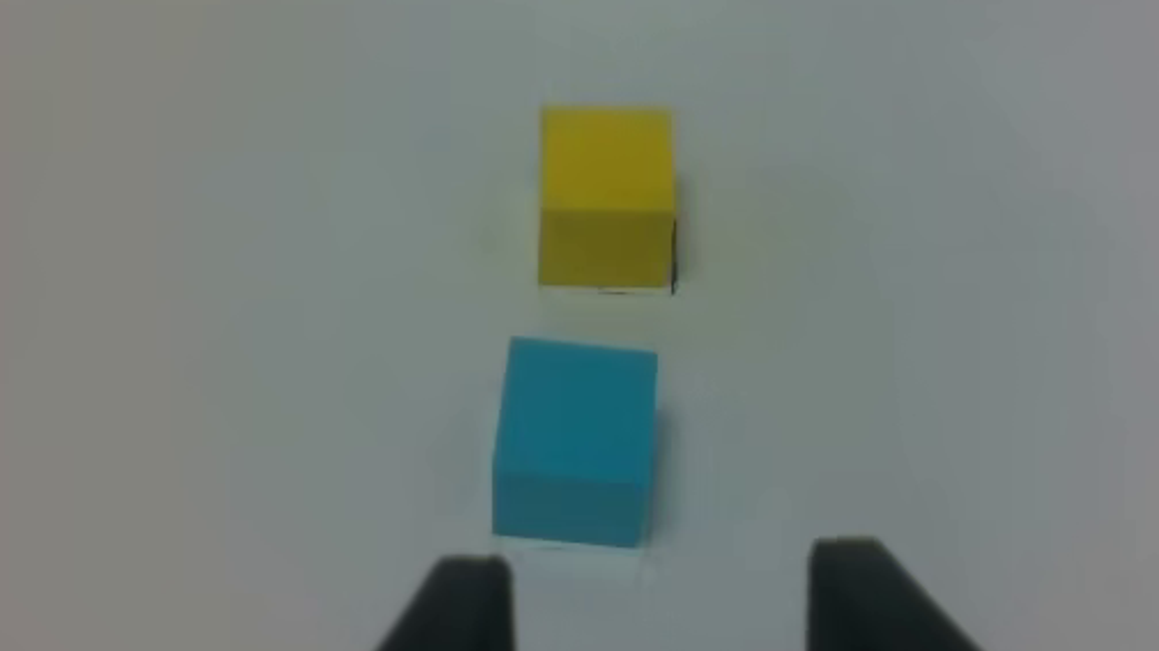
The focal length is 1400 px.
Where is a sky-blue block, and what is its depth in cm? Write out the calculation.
Location: (576, 435)
Endpoints: (566, 541), (586, 347)
Apparent size = √((586 − 566)² + (541 − 347)²) = 195 px
Real size ≈ 5.3 cm
Depth = focal length × real size ÷ apparent size = 1400 × 5.3 ÷ 195 = 38.1 cm
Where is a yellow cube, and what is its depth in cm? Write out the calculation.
Location: (605, 157)
Endpoints: (607, 109), (607, 286)
Apparent size = 286 − 109 = 177 px
Real size ≈ 5.5 cm
Depth = focal length × real size ÷ apparent size = 1400 × 5.5 ÷ 177 = 43.5 cm
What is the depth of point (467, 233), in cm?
44.8
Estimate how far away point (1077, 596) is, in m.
0.386
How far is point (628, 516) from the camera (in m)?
0.372
